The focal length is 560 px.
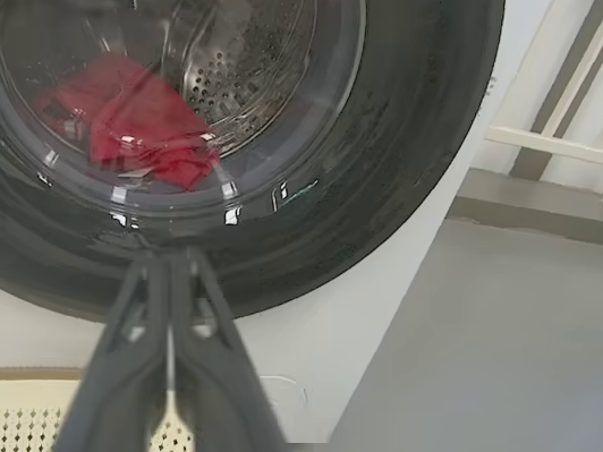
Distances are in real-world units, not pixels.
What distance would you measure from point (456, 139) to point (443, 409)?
502 mm

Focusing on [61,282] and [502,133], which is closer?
[61,282]

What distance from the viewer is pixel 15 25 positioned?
361mm

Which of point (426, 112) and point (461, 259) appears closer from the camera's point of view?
point (426, 112)

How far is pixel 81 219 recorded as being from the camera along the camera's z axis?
40.5cm

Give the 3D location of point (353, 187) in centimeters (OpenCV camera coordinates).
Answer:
(3.9, -3.0, 43.8)

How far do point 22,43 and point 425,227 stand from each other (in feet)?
1.243

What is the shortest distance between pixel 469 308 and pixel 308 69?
758 mm

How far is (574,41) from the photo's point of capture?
4.140ft

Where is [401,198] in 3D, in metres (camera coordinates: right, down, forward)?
(0.075, -0.022, 0.447)

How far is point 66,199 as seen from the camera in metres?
0.404

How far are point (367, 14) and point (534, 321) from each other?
0.890m

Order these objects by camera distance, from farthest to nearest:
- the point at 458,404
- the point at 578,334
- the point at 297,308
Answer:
the point at 578,334
the point at 458,404
the point at 297,308

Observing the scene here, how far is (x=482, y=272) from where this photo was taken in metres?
1.234

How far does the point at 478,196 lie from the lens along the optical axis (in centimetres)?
141.4

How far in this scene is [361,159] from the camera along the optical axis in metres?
0.433

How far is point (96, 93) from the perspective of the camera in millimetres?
450

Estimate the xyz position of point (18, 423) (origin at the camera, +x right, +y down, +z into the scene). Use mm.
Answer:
(-252, 181, 473)

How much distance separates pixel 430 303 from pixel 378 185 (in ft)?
2.165

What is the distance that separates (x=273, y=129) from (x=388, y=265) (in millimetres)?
168

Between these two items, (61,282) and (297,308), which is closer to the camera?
(61,282)

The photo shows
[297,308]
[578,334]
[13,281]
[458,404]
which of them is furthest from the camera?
[578,334]

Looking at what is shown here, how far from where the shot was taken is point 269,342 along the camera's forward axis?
0.550m
